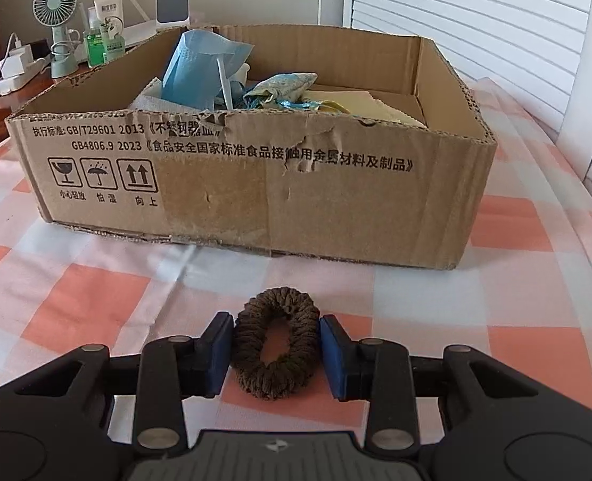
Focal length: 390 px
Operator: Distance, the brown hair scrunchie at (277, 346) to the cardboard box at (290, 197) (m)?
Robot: 0.066 metres
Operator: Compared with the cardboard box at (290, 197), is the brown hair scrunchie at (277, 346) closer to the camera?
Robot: yes
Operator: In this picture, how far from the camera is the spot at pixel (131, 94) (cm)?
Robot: 29.6 centimetres
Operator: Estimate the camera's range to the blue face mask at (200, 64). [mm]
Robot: 225 millimetres
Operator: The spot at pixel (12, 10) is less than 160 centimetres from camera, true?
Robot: yes
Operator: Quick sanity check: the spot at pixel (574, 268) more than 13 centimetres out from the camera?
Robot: yes
